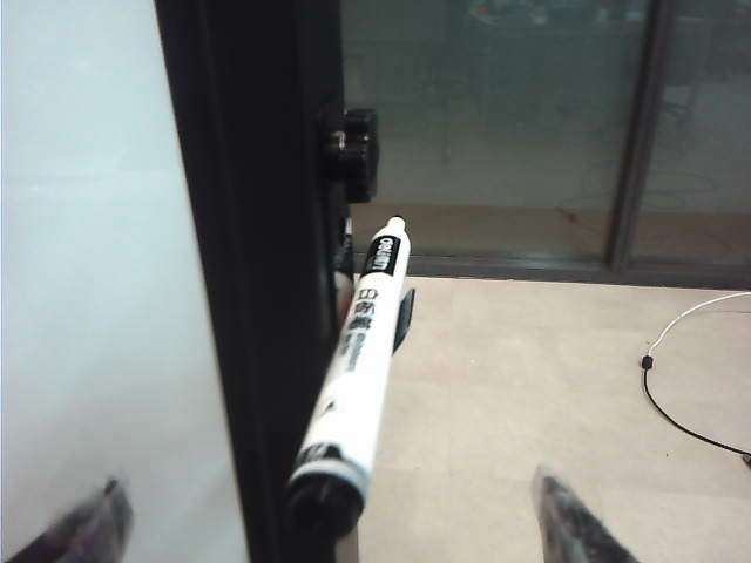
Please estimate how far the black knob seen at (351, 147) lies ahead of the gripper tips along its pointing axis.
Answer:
5.6 cm
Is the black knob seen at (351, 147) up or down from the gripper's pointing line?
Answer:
up
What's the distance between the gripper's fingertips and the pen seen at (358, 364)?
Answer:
3.5 cm
